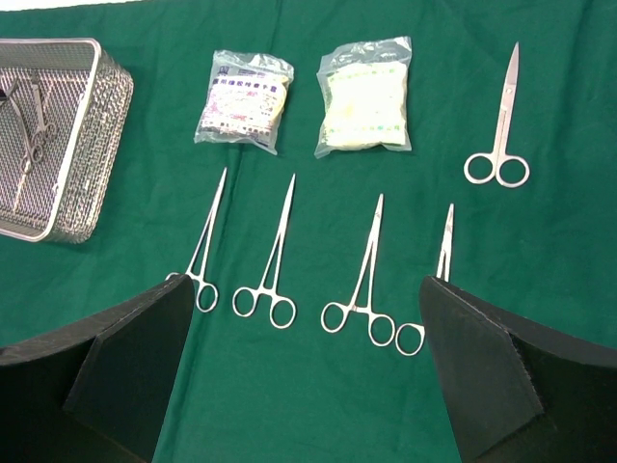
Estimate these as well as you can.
The z-distance from the camera to the surface at (252, 20) is 45.3 cm.
Of the two, the surface at (172, 119) and the surface at (392, 237), the one nearest the camera is the surface at (392, 237).
The difference in camera distance, the surface at (120, 219) minus the surface at (446, 153), is 12.2 cm.
The surface at (446, 153) and the surface at (211, 137) sit about 24.1 cm from each other.
Measured from the camera, the closer of the surface at (211, 137) and the surface at (528, 280) is the surface at (528, 280).
The Euclidean distance from the surface at (528, 280) to the surface at (172, 119) measures 42.6 cm.
